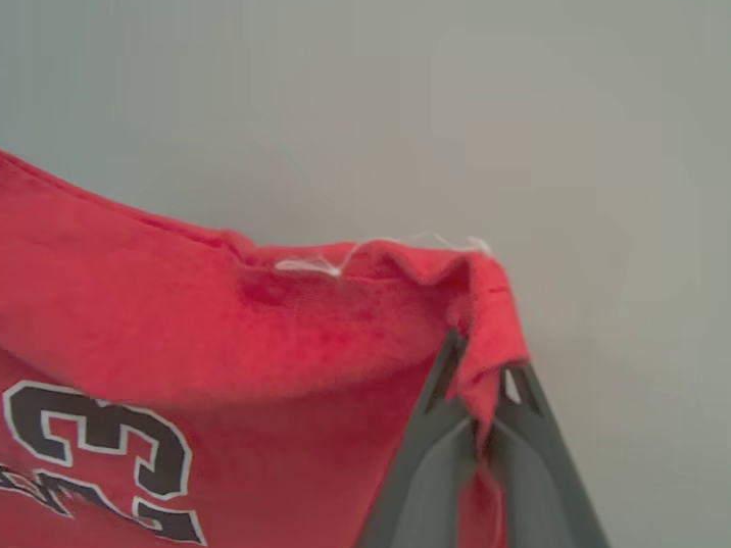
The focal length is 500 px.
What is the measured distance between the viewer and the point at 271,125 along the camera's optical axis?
1.147 ft

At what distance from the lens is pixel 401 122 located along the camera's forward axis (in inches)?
11.50

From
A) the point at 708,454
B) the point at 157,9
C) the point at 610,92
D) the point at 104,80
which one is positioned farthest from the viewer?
the point at 104,80

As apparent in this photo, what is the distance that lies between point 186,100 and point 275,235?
11.0 cm

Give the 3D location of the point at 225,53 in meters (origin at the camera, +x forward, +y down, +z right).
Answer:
(0.342, -0.139, -0.087)

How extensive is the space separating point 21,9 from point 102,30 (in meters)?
0.095

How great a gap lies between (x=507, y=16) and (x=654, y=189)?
0.109 meters

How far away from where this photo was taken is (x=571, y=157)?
0.803 ft

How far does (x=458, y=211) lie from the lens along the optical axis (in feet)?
0.979

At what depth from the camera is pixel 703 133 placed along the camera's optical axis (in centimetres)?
20.4

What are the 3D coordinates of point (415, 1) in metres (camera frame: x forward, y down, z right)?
(0.255, -0.137, 0.025)

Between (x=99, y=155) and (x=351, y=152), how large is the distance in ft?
0.877

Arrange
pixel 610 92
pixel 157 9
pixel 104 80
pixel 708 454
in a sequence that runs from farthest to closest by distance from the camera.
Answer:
pixel 104 80
pixel 157 9
pixel 708 454
pixel 610 92

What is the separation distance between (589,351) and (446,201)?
0.128 m

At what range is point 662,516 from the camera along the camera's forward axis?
1.043 feet

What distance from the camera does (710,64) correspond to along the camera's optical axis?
19.1 cm

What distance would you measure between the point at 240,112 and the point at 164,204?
138 mm

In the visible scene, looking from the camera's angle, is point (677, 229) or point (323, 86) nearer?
point (677, 229)

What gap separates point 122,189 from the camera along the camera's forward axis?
1.590 ft

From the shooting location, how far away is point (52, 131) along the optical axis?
50.1 cm

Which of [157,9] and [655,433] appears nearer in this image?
[655,433]

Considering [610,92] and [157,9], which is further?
[157,9]

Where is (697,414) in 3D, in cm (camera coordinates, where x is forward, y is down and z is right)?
(26.8, 8.5, 19.8)
